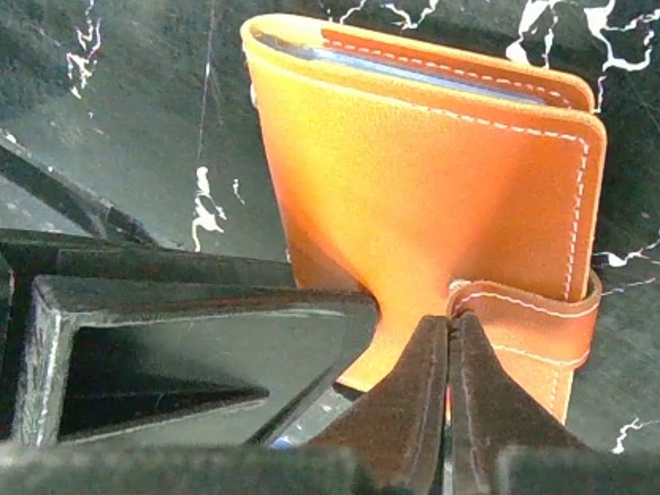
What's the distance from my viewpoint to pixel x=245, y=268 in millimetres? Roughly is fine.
approx. 190 mm

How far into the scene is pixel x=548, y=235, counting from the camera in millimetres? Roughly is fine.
approx. 131 mm

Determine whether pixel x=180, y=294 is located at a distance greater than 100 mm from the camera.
yes

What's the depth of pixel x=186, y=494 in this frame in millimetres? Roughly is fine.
approx. 34 mm

